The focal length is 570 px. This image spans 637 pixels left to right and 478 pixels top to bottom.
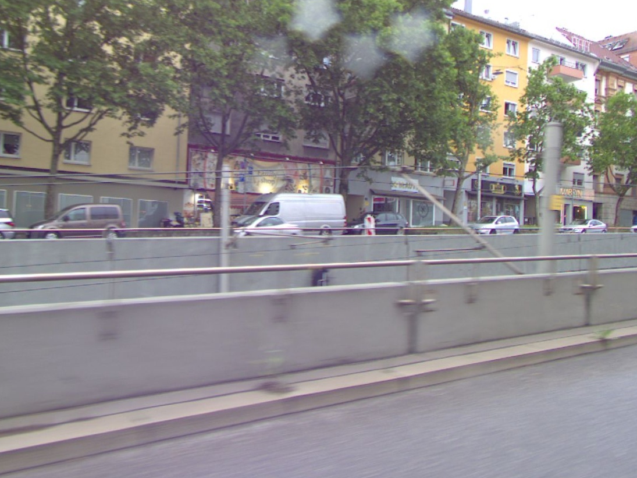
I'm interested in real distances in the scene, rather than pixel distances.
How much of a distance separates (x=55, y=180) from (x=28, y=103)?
6.83 m

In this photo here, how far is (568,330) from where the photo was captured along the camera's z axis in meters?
7.63

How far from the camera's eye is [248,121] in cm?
3356

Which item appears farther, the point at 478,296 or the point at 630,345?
the point at 630,345

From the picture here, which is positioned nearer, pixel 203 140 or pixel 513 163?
pixel 203 140

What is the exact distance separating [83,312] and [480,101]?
41.4 m

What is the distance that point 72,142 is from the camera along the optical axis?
105 ft

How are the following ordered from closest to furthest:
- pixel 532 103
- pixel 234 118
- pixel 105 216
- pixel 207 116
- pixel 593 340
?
pixel 593 340 < pixel 105 216 < pixel 207 116 < pixel 234 118 < pixel 532 103

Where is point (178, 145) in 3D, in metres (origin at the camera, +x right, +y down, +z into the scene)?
(-9.04, -5.82, 36.00)

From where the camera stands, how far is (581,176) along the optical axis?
64188mm

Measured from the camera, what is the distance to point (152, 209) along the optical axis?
115ft

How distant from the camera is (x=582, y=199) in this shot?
6408cm

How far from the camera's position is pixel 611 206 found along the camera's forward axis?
58.6 meters

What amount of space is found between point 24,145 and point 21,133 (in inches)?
26.2

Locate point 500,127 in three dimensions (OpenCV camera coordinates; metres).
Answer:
(16.52, -10.00, 56.14)

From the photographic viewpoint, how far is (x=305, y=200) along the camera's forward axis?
31588mm

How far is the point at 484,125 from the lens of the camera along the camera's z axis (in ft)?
157

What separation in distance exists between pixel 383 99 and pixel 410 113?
5016mm

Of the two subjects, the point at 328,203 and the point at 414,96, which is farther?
the point at 414,96

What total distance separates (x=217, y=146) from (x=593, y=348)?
27.4 meters

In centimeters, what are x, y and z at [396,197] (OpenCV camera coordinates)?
(631, -337, 4959)

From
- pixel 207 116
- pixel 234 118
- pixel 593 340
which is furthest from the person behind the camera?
pixel 234 118

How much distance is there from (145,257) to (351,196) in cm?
3423
